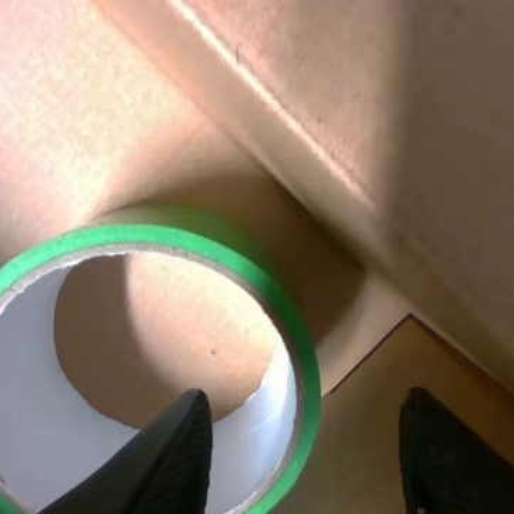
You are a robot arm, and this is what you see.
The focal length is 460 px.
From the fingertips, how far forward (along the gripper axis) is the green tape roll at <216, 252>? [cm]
2 cm

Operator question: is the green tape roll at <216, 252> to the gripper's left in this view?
yes

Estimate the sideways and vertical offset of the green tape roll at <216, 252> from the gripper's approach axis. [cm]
left: 2 cm, up: 3 cm

